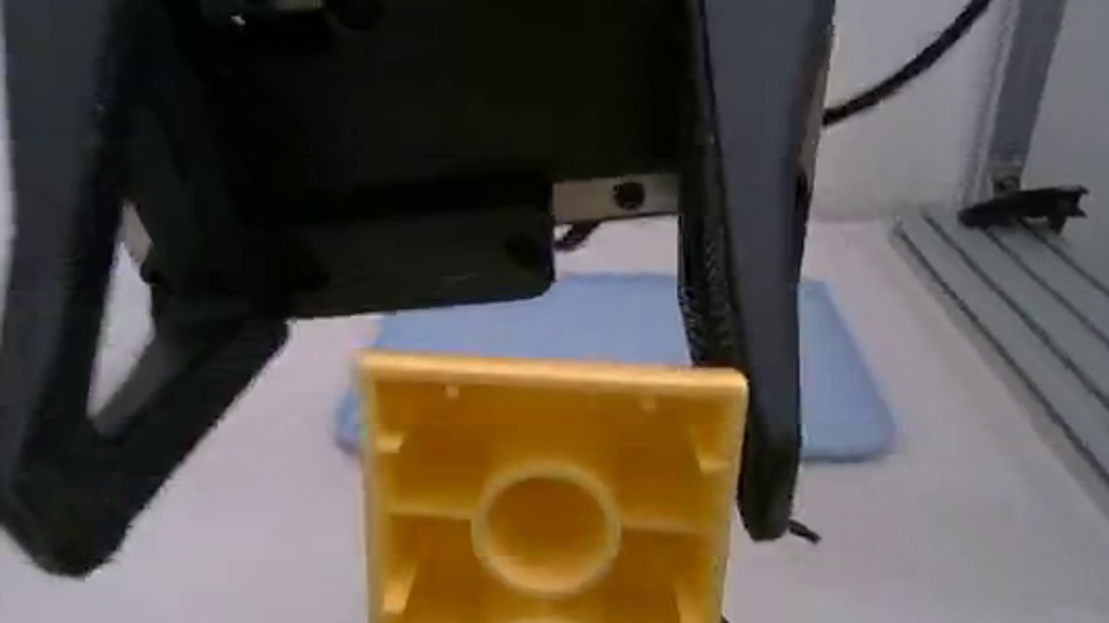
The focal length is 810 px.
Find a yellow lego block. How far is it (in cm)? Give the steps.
Position in the image: (547, 611)
Edges: (368, 585), (721, 605)
Size in pixels = sqrt((721 - 368)^2 + (605 - 585)^2) = 354 px
Physical size: about 3.3 cm
Depth = focal length * physical size / size in pixels = 810 * 3.3 / 354 = 7.6 cm
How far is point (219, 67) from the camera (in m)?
0.129
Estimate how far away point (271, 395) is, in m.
0.626
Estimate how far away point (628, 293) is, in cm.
75.8
